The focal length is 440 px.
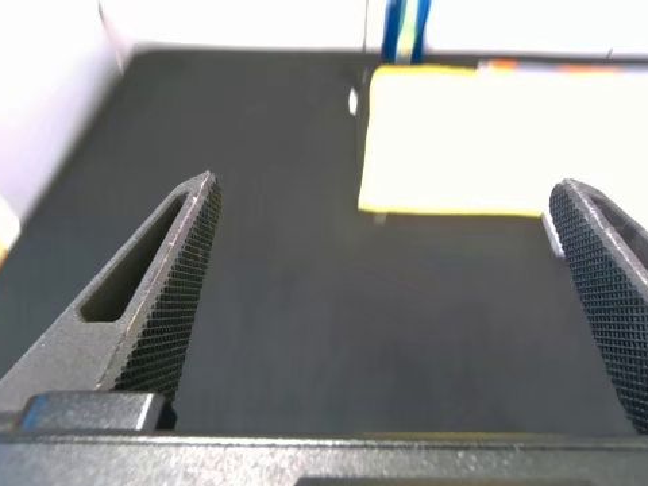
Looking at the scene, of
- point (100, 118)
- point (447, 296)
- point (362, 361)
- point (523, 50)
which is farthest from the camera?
point (523, 50)

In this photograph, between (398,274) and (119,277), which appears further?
(398,274)

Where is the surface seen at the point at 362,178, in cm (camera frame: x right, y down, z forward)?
(4.5, -7.4, 50.0)

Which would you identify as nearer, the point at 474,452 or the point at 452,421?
the point at 474,452

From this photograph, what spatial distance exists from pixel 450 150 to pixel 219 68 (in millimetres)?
392

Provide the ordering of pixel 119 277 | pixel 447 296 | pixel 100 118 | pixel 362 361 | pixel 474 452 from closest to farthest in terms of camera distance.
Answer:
1. pixel 474 452
2. pixel 119 277
3. pixel 362 361
4. pixel 447 296
5. pixel 100 118

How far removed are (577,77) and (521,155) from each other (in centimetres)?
23.9

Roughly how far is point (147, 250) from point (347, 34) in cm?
66.2

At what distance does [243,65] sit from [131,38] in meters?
0.18

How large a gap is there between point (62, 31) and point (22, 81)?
108 mm

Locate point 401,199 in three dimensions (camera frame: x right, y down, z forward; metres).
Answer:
(0.084, -0.047, 0.465)

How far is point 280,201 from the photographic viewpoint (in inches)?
18.66

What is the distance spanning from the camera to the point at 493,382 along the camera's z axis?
33.0cm

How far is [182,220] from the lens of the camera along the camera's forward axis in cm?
10.6

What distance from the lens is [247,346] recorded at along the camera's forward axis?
0.35 m

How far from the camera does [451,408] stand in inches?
12.47

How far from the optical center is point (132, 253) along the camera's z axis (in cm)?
9.8

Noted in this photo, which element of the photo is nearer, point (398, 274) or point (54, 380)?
point (54, 380)

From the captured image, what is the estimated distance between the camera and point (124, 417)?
0.06 meters

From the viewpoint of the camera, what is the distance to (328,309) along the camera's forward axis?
376mm

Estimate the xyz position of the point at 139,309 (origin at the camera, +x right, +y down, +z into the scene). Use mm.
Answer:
(-35, 13, 84)

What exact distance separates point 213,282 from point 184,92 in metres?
0.36

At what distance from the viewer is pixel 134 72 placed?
0.68 meters
